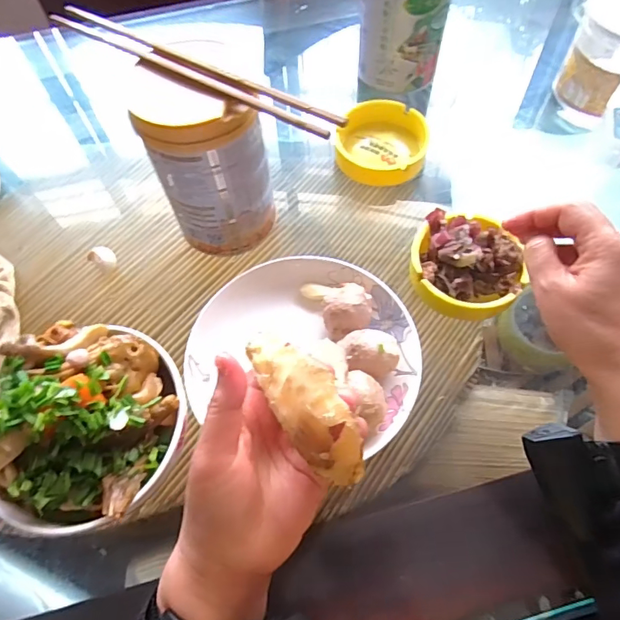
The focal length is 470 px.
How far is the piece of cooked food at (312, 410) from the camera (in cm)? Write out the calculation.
Edges: (274, 337), (351, 485)
Physical span: about 9.0 cm
Apparent span = sqrt((351 - 274)^2 + (485 - 337)^2) = 167 px
Depth = focal length * physical span / apparent span = 470 * 9.0 / 167 = 25.3 cm
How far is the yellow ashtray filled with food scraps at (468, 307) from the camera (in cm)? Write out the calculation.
Edges: (408, 269), (527, 269)
Physical span: about 10.3 cm
Apparent span = 527 - 408 = 119 px
Depth = focal length * physical span / apparent span = 470 * 10.3 / 119 = 40.7 cm
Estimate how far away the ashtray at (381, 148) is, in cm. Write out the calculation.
Edges: (334, 143), (428, 143)
Physical span: about 10.2 cm
Apparent span = 428 - 334 = 94 px
Depth = focal length * physical span / apparent span = 470 * 10.2 / 94 = 51.0 cm
